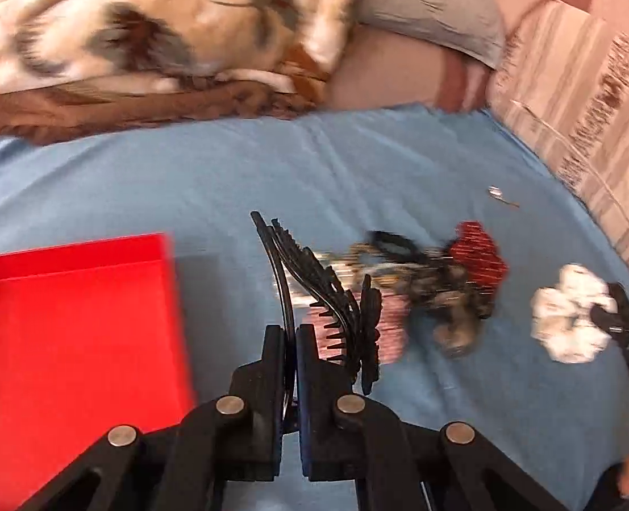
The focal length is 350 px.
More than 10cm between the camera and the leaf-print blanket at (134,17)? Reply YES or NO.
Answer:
YES
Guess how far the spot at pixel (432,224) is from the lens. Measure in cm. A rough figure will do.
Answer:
About 40cm from the camera.
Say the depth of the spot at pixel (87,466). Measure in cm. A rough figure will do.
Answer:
Roughly 5cm from the viewpoint.
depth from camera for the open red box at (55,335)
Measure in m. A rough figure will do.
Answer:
The depth is 0.22m.
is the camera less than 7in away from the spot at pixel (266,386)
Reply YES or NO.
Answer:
YES
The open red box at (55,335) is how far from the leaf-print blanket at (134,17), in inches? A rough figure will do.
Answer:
~15in
